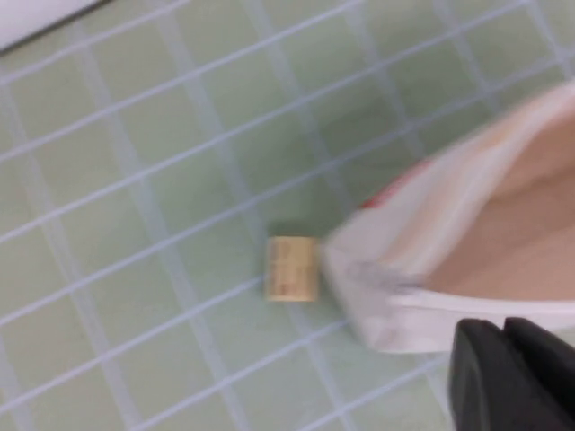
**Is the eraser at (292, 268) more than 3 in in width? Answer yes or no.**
No.

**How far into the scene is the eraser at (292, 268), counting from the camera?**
Roughly 29.2 cm.

